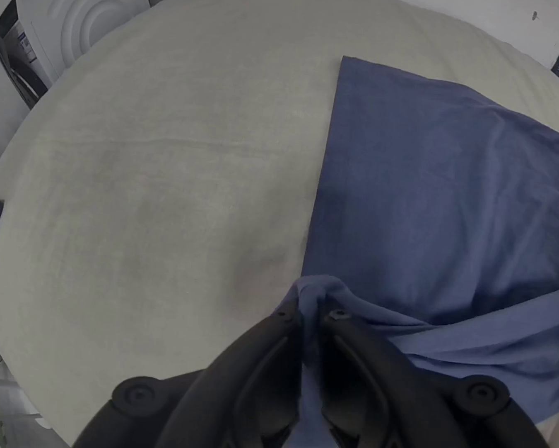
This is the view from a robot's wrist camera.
> depth of the spot at pixel (129, 136)
about 20.3 centimetres
> depth of the spot at pixel (290, 79)
about 21.5 centimetres
> depth of the spot at pixel (480, 63)
about 24.6 centimetres
> depth of the spot at pixel (355, 19)
about 29.9 centimetres
> depth of the spot at pixel (267, 38)
about 26.3 centimetres
> depth of the spot at pixel (129, 59)
about 28.9 centimetres
